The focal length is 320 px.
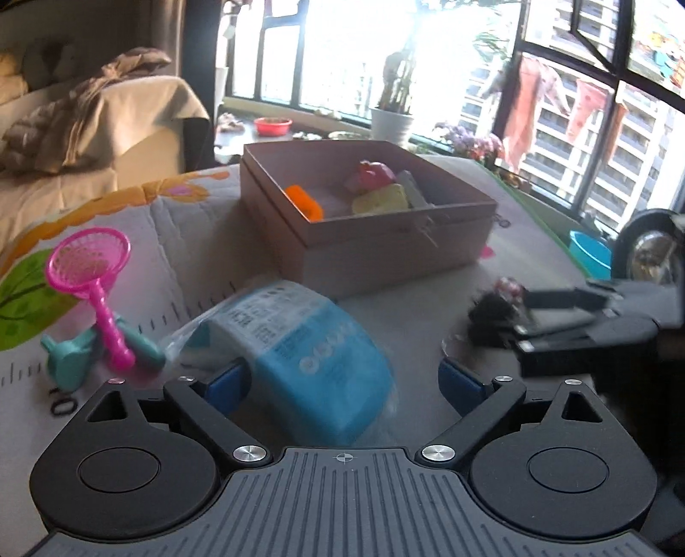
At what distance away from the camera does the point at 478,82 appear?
1696 millimetres

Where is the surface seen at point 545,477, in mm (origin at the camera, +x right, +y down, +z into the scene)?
(40, 38, 45)

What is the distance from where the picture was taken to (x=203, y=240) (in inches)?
11.08

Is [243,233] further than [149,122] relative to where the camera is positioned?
No

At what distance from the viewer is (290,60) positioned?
104.08 inches

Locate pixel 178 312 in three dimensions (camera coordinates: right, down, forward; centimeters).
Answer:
(-11.8, 2.1, 20.9)

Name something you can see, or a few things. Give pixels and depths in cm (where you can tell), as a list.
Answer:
- black hair tie (64, 405)
- teal toy (72, 355): 13.7 cm
- pink toy net (91, 274)
- blue tissue pack (299, 347): 12.8 cm

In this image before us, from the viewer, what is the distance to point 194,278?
0.785ft

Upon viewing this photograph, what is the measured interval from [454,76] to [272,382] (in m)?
2.35

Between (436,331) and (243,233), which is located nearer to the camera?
(436,331)

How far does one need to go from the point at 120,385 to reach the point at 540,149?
2.32m

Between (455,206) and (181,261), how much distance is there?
0.770ft

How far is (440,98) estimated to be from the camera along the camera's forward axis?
1919 mm

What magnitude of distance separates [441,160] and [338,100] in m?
2.52

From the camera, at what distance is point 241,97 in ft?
10.55

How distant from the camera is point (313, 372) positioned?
12.4 cm

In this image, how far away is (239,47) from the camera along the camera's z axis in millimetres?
2945

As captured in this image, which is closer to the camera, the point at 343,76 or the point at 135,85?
the point at 135,85
